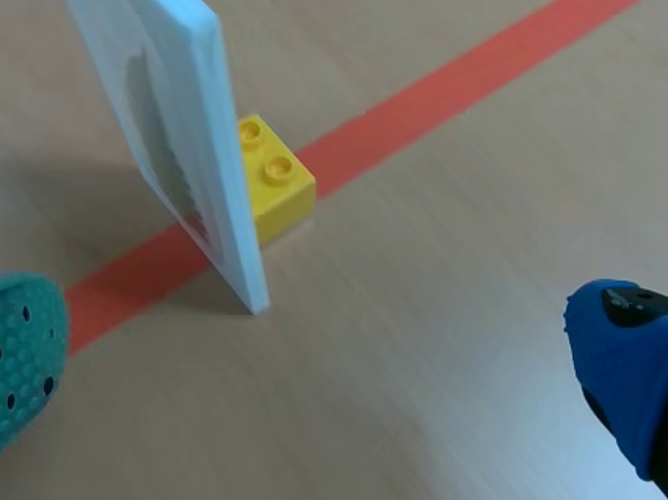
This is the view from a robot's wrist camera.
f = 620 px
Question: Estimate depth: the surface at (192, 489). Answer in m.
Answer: ~0.178 meters

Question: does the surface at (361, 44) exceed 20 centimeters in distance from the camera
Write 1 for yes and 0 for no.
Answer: 1

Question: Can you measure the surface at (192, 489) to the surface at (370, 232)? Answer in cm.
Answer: ~9.9 centimeters

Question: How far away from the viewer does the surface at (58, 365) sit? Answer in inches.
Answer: ~4.4 inches

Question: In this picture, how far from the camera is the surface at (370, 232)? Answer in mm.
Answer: ~212 millimeters

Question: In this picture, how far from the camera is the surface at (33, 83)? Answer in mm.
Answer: ~240 millimeters

